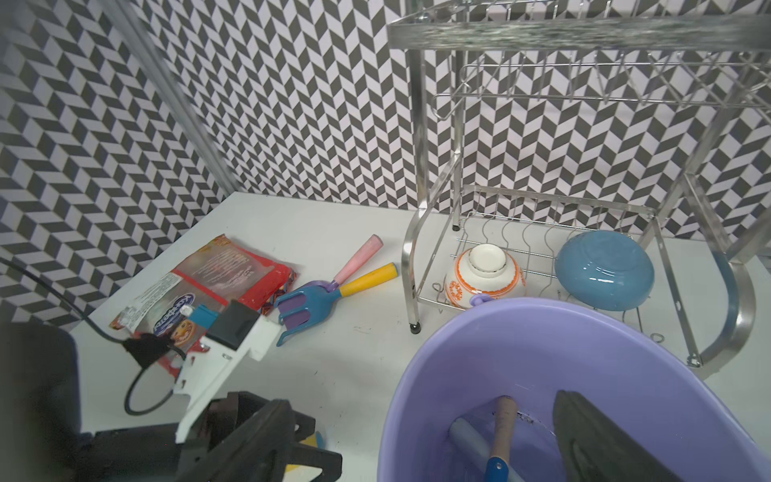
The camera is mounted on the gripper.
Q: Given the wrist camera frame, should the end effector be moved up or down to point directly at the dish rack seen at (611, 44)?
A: up
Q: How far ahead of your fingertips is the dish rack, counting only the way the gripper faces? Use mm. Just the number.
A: 103
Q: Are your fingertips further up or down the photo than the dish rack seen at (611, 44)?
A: down
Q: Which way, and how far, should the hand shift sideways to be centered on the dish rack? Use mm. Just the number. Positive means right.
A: 102
